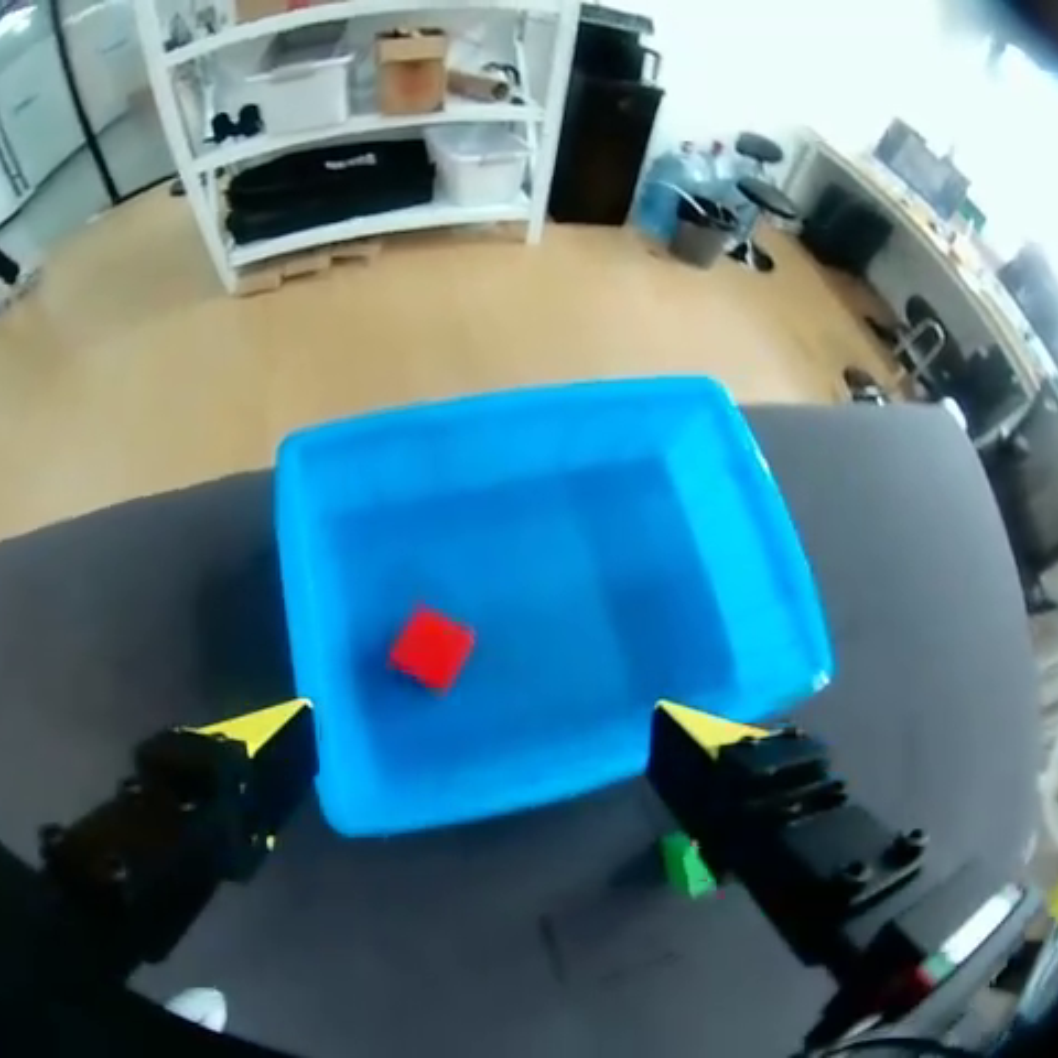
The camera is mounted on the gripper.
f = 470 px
Q: need width of the red cube
[A] 0.9 cm
[B] 0.5 cm
[C] 3.0 cm
[D] 1.7 cm
A: C
Q: Tell me the distance from the viewpoint to the red cube.
[A] 11.1 cm
[B] 20.0 cm
A: B
Q: What's the depth to the blue plastic box?
[A] 26.0 cm
[B] 46.1 cm
[C] 82.0 cm
[D] 145.7 cm
A: A
